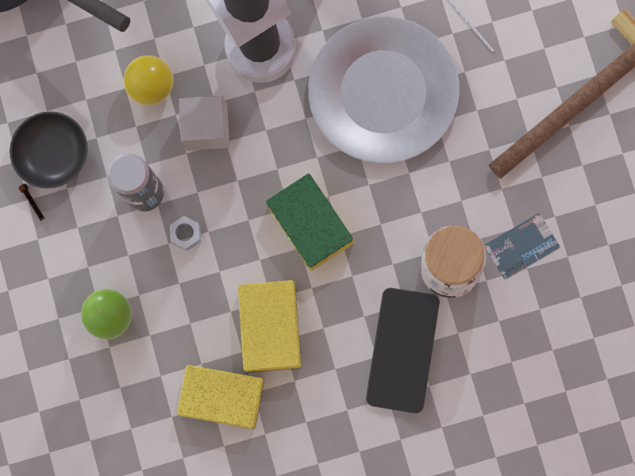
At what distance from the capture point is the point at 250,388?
1.918 meters

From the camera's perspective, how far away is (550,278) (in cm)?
194.7

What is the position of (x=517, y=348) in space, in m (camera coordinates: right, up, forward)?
(0.261, -0.145, 1.935)

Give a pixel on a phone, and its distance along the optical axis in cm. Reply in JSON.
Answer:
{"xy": [402, 350], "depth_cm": 193.4}

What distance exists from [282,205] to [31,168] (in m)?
0.349

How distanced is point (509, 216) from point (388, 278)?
181 millimetres

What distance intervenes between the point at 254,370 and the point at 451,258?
0.998 ft

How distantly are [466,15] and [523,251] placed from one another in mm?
333

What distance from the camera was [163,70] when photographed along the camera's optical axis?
196.0 centimetres

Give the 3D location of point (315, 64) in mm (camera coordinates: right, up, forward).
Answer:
(-3, 234, 1990)

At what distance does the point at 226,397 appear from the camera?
191.8 cm

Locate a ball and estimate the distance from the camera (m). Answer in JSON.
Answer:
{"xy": [148, 80], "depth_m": 1.948}

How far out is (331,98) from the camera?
199.0 cm

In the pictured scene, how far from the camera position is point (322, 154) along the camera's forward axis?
1.988m

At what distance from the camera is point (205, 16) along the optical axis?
2026 millimetres

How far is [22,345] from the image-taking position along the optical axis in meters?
1.967
